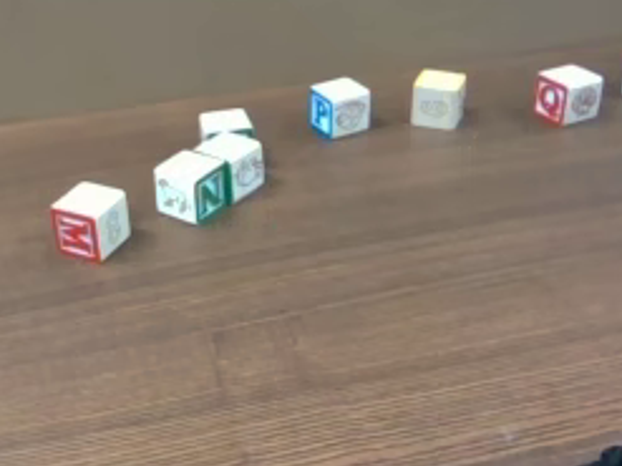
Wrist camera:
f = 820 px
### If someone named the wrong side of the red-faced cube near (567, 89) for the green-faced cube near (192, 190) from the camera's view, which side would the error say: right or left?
Right

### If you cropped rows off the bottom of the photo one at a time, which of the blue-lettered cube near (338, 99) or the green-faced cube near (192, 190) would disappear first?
The green-faced cube

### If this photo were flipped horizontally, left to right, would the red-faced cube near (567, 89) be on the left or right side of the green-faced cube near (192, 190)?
Left

